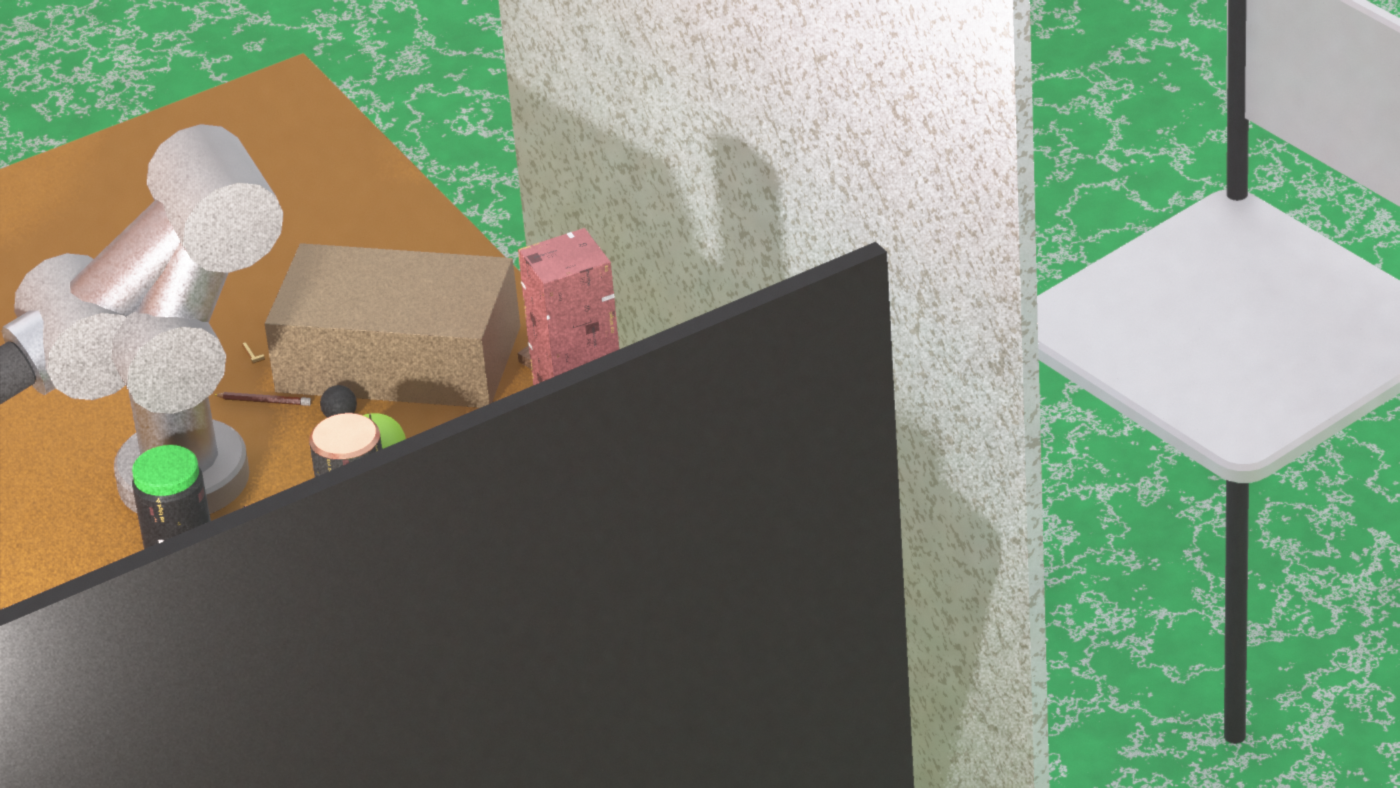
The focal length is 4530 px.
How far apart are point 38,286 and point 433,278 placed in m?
0.452

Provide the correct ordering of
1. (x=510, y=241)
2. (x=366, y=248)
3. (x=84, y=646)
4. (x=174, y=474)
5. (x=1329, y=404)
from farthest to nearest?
(x=510, y=241), (x=1329, y=404), (x=366, y=248), (x=174, y=474), (x=84, y=646)

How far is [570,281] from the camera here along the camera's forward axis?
15.648 feet

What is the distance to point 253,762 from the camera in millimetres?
4157

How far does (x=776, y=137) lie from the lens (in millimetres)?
5019

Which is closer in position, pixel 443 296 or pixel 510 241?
pixel 443 296

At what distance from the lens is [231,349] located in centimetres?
501.5

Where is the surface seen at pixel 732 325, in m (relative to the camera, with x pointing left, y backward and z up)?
(-0.030, -4.188, 0.063)

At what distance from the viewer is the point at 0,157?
22.780ft

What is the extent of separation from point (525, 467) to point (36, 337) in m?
0.763

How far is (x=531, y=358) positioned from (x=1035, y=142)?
2049 mm

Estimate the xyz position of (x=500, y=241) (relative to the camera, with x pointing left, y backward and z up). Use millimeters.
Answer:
(295, -6689, 225)

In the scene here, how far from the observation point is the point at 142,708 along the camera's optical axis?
13.284ft

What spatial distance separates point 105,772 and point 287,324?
3.026 feet

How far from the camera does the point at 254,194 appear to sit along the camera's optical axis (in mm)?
4593

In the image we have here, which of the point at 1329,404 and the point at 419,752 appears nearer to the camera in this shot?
the point at 419,752

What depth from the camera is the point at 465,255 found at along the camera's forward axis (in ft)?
16.275
